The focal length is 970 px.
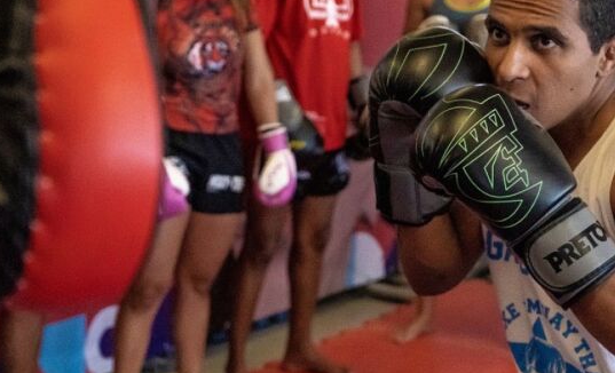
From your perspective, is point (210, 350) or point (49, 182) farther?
point (210, 350)

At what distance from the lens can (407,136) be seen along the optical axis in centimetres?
156

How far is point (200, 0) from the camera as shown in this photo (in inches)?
107

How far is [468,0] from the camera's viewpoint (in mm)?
3387

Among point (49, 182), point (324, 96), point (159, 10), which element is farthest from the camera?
point (324, 96)

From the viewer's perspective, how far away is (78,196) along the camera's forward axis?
65cm

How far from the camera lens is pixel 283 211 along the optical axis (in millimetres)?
3073

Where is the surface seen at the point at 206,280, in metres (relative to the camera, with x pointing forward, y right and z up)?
(2.86, -0.30, -0.28)

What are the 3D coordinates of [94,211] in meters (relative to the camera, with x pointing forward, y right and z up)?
(0.66, -0.15, -0.02)

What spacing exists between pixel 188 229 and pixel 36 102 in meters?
2.15

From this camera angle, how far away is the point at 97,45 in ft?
2.14

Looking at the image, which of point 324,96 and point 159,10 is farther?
point 324,96

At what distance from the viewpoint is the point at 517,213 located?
1181mm

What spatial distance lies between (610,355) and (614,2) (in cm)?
49

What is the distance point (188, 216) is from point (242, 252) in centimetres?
49

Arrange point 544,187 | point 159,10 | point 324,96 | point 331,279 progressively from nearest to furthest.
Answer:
point 544,187
point 159,10
point 324,96
point 331,279

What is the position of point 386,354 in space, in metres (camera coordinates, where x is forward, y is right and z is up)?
(3.51, 0.28, -0.60)

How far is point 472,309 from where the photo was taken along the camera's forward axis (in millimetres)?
4070

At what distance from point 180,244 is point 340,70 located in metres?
0.85

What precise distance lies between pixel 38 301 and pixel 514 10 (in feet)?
2.95

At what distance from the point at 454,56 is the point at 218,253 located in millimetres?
1511

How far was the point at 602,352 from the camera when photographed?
1.36 metres
